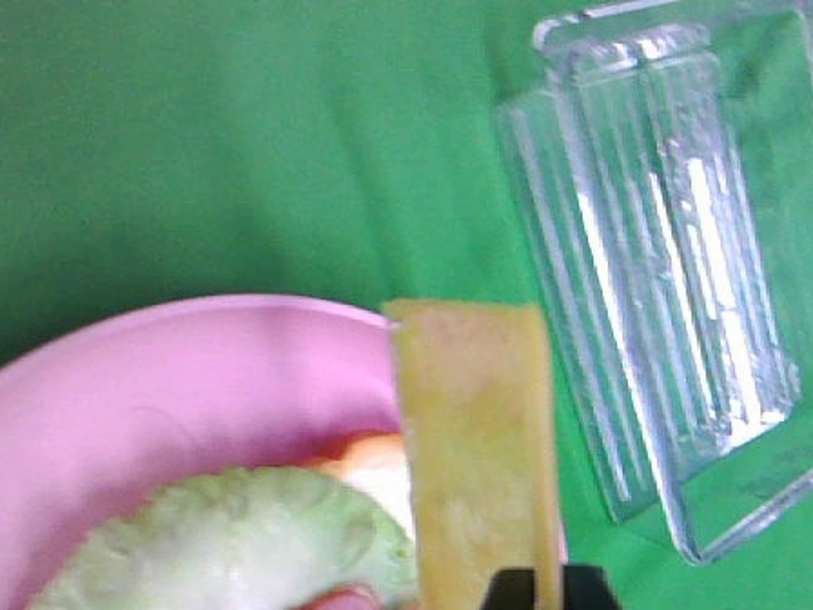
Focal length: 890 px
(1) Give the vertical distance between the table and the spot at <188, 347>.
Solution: It's 1.6 cm up.
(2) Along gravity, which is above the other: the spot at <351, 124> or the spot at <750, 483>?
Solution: The spot at <750, 483> is higher.
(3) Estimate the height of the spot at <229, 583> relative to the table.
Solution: It's 2.8 cm up.
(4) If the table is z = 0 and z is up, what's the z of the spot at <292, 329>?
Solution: It's 2.3 cm up.
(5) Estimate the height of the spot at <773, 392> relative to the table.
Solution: Its height is 0.0 cm.
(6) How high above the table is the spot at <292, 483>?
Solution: Its height is 2.8 cm.
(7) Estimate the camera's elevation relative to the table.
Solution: The camera is at 26.8 cm.
